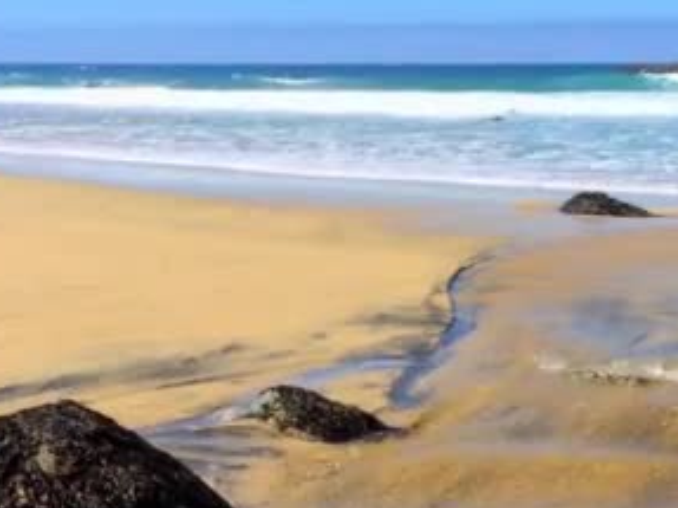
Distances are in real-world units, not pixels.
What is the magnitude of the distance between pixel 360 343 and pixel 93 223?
542 cm

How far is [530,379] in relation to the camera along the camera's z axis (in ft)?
21.1

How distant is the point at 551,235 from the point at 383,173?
7.08 m

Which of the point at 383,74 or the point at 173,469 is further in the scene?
the point at 383,74

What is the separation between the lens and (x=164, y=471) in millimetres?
4188

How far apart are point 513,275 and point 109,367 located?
343 cm

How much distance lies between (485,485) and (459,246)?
6188mm

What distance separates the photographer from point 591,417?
18.8 feet

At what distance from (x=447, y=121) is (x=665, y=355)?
27208 millimetres

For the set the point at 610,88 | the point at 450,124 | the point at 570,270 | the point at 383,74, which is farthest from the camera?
the point at 383,74

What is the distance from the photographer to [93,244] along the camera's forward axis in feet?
36.4

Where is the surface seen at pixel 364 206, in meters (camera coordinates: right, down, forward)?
(0.25, -0.46, 14.06)

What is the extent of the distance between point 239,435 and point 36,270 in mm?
4608

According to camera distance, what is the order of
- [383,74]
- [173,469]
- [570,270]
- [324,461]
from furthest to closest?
[383,74]
[570,270]
[324,461]
[173,469]

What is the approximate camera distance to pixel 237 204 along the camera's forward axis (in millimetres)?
14160

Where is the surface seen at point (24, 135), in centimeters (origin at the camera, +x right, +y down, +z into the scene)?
(-606, -228, 2831)

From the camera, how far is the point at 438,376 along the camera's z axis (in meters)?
6.68

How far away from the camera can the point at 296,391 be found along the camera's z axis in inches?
226

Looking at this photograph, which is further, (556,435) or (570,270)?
(570,270)

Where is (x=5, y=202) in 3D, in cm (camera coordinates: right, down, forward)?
(-322, -50, 1420)

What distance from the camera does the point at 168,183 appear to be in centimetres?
1685

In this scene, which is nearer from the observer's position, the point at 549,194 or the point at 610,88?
the point at 549,194

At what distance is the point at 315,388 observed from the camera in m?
6.52
